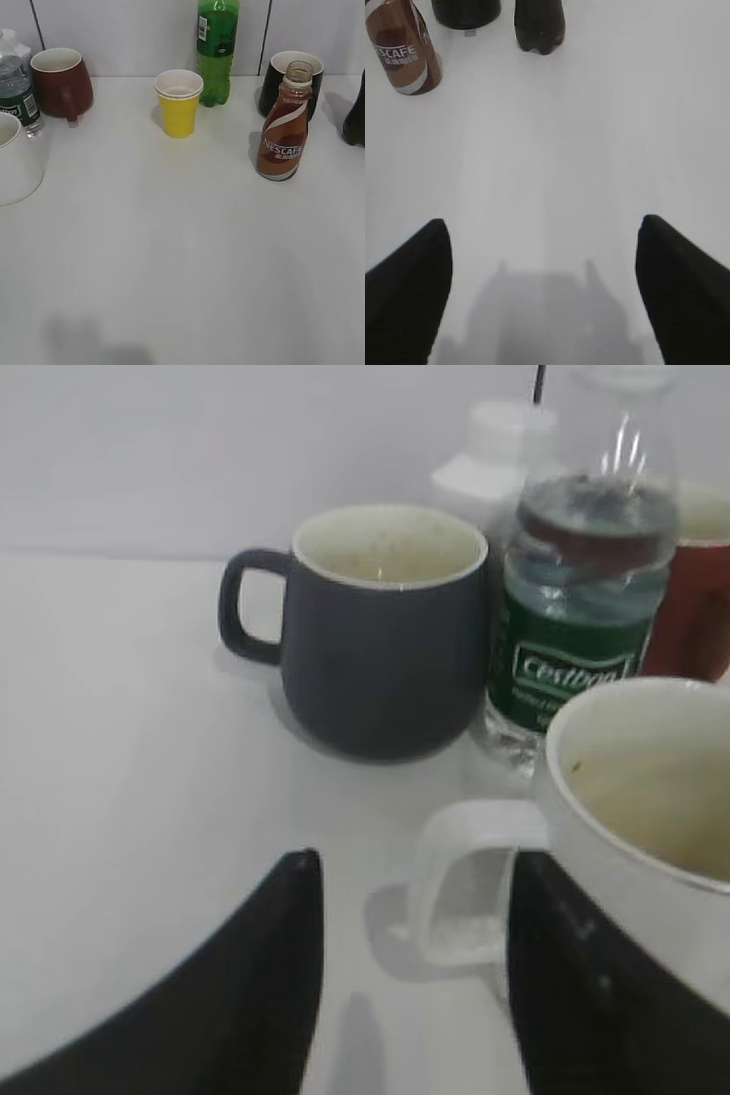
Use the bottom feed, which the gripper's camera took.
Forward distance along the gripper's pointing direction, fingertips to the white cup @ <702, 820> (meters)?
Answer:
0.106 m.
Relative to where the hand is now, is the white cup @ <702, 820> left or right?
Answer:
Pretty sure it's right.
